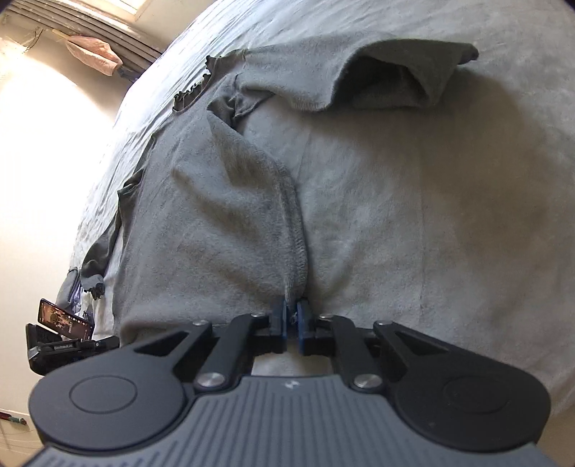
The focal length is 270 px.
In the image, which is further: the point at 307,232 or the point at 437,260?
the point at 307,232

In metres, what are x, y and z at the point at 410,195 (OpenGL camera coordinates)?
(0.067, 0.023, -0.136)

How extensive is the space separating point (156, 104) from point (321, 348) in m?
0.833

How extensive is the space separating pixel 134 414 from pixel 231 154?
216 millimetres

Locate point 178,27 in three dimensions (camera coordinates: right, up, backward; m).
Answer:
(-1.081, 2.051, -1.819)

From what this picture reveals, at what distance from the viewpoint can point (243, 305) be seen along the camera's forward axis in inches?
6.55

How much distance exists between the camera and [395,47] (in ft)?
0.325

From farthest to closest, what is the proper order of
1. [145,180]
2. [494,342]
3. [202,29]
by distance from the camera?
[202,29] > [145,180] > [494,342]

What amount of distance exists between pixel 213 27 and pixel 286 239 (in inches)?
33.87

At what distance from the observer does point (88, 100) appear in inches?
68.91

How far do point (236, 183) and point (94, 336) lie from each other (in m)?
0.535

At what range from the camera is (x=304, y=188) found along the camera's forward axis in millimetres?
185

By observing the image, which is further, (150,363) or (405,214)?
(405,214)

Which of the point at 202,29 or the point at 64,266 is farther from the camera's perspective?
the point at 64,266

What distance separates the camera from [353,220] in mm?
156

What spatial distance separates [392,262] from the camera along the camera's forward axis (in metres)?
0.133

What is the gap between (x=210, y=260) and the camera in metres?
0.205

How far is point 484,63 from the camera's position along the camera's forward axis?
0.118 metres

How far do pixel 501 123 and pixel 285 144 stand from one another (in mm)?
166

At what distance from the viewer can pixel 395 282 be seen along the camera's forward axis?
0.129m

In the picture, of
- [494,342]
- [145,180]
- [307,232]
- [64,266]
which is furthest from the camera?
[64,266]

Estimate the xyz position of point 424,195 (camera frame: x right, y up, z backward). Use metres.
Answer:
(0.073, 0.023, -0.131)

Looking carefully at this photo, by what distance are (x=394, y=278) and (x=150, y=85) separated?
130.7cm
